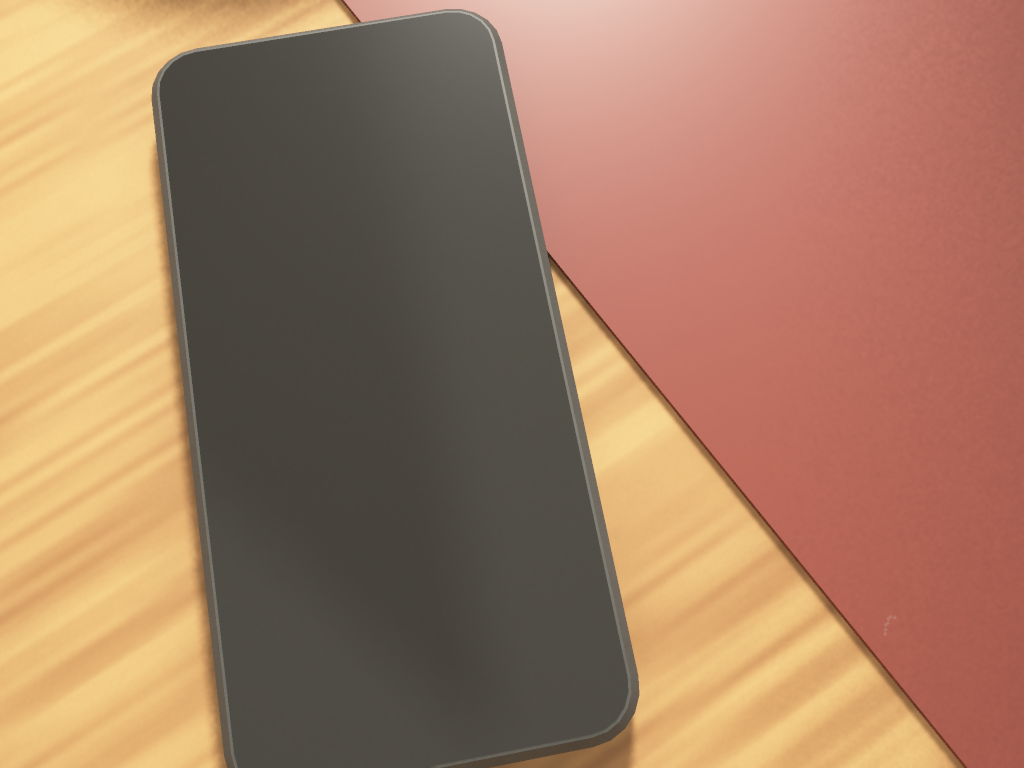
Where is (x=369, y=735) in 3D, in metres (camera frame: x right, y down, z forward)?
(-0.023, 0.057, 0.192)

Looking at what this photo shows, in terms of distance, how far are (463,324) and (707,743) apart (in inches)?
3.33

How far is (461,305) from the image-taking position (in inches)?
8.44

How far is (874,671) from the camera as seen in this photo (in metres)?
0.205

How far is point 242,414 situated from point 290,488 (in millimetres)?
16

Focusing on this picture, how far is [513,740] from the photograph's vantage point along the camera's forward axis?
0.192 metres

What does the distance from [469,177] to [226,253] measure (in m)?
0.047

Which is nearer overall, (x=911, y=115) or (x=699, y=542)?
(x=699, y=542)

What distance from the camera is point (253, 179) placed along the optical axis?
0.727 feet

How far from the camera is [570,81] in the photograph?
0.781 feet

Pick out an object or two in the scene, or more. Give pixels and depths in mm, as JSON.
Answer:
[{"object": "phone", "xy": [382, 407], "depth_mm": 208}]

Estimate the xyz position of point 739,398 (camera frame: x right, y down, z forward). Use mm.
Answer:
(42, 3, 218)

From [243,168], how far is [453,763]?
11.5 cm

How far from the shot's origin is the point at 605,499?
214mm

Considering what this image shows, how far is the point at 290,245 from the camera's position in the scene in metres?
0.218

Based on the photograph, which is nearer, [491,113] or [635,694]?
[635,694]

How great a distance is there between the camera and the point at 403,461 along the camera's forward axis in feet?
0.674

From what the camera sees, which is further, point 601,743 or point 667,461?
point 667,461
